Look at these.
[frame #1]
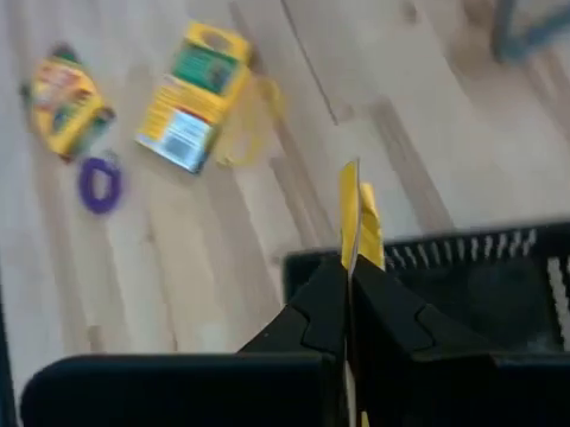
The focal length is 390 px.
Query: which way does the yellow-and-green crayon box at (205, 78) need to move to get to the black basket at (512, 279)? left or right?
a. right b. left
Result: a
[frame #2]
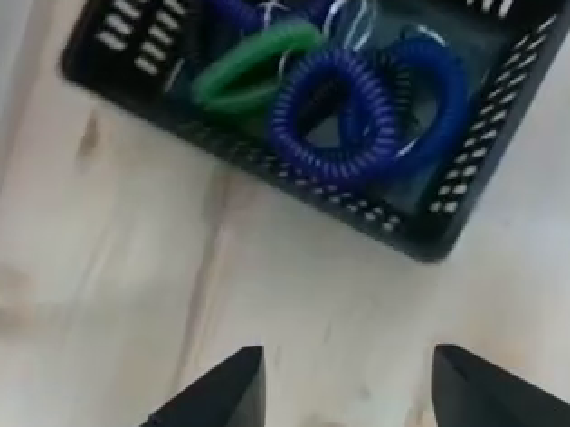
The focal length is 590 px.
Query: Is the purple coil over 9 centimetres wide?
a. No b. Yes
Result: a
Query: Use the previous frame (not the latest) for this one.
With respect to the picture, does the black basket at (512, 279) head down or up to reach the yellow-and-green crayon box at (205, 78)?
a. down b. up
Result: b
